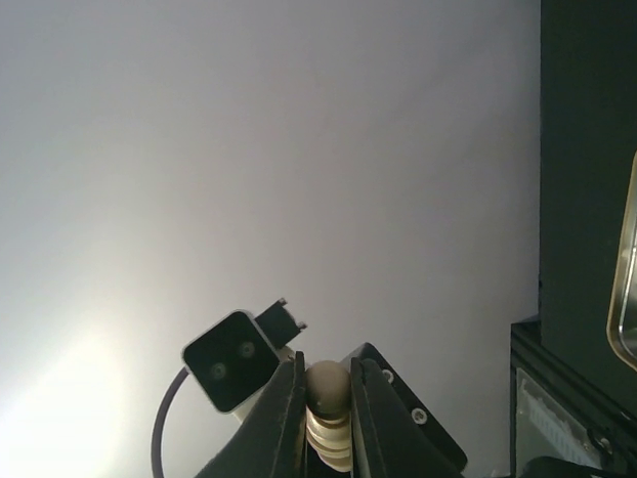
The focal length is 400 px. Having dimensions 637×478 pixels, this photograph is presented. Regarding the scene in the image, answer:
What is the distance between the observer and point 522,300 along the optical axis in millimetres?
625

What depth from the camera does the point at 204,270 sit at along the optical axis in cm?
59.5

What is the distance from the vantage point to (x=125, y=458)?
652mm

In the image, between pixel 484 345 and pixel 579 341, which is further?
pixel 484 345

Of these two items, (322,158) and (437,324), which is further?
(437,324)

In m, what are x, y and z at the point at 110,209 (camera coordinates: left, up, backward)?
(0.299, 0.043, -0.570)

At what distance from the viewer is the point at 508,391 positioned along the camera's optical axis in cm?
65.9

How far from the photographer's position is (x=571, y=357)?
0.49 meters

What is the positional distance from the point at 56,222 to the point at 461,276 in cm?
60.3

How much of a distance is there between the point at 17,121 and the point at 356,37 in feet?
1.57

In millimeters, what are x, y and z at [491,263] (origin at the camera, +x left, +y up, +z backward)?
(-264, -37, -612)

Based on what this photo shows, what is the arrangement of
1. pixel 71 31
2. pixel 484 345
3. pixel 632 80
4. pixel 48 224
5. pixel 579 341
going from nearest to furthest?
pixel 632 80, pixel 579 341, pixel 71 31, pixel 48 224, pixel 484 345

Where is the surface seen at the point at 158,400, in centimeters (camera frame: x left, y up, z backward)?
(25.6, -25.8, -63.3)

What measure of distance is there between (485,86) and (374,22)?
0.588 ft

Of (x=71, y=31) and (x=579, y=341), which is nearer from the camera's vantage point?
(x=579, y=341)

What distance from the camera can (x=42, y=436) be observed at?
25.12 inches

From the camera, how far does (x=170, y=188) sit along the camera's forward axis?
1.867 feet

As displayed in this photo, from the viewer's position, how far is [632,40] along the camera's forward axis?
0.36 metres

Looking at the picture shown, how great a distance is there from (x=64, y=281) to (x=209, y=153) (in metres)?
0.29

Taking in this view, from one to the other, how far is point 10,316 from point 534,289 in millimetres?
802

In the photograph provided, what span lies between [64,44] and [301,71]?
0.32m

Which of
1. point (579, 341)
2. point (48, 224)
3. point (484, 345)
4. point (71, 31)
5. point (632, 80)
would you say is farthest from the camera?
point (484, 345)

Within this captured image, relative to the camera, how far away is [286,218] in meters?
0.59
